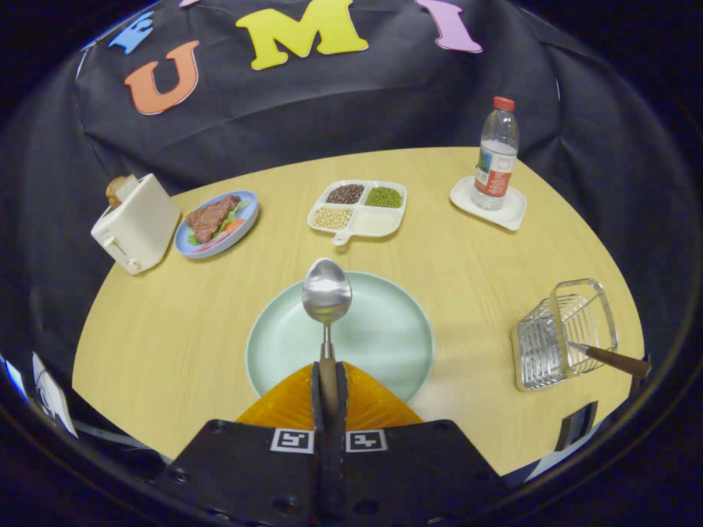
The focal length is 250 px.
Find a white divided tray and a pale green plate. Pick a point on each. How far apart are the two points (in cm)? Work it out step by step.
White divided tray: pixel (373, 221), depth ≈ 37.6 cm
Pale green plate: pixel (383, 341), depth ≈ 24.0 cm
Difference in the image plane ≈ 16.6 cm
Depth difference = 37.6 − 24.0 = 13.6 cm
Distance = √(difference in the image plane² + depth difference²) = √(16.6² + 13.6²) = 21.5 cm
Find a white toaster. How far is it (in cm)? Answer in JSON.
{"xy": [134, 229], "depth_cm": 34.7}
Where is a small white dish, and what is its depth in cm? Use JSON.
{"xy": [508, 216], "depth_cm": 33.5}
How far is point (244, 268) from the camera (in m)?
0.364
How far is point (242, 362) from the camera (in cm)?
25.0
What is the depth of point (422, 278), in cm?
29.6
